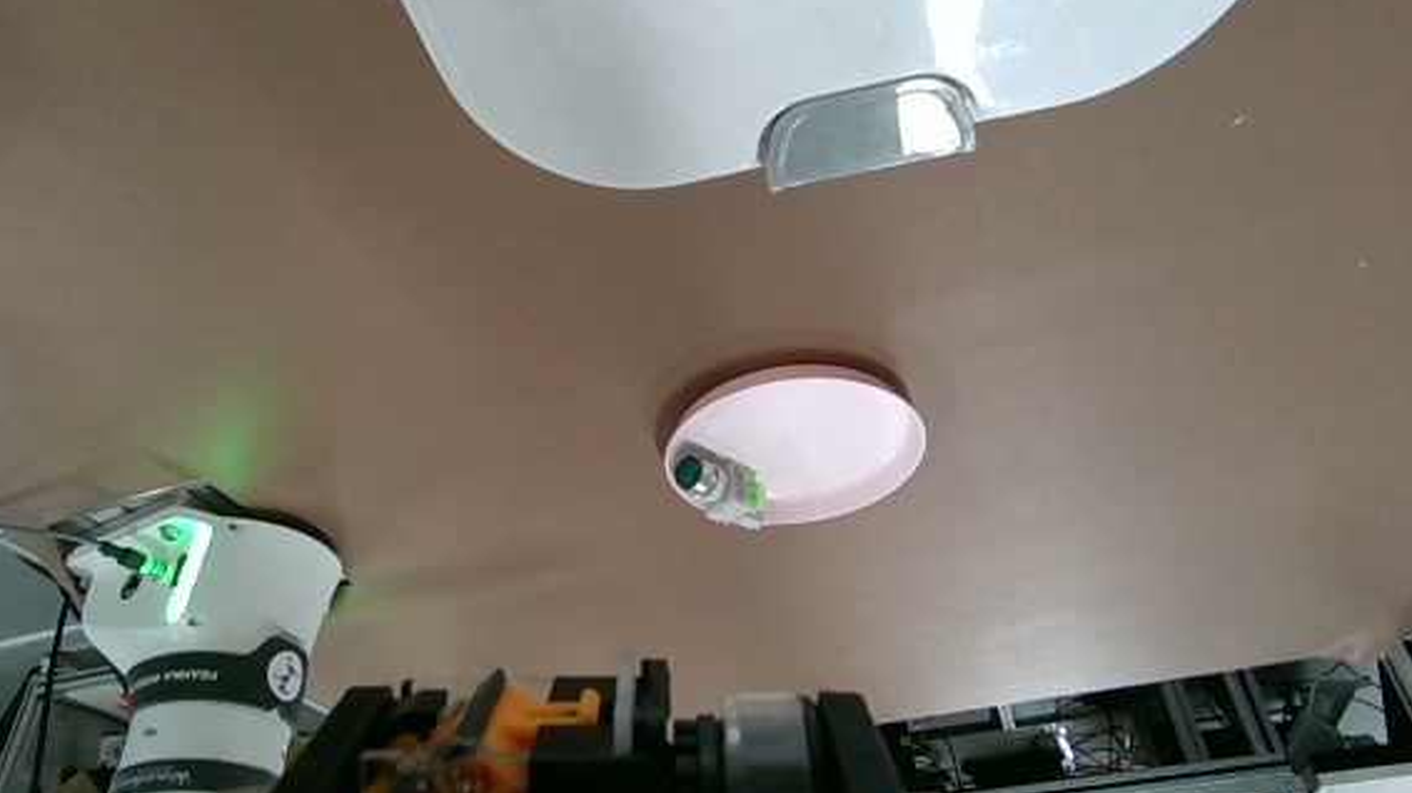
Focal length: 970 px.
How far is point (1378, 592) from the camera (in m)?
0.917
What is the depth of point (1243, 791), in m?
1.527
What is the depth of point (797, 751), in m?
0.136
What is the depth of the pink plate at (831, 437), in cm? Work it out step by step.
Physical span ≈ 17.9 cm
Opposite edges: (664, 456), (925, 433)
Apparent span = √((925 - 664)² + (456 - 433)²) = 262 px
Depth = focal length × physical span / apparent span = 970 × 17.9 / 262 = 66.3 cm
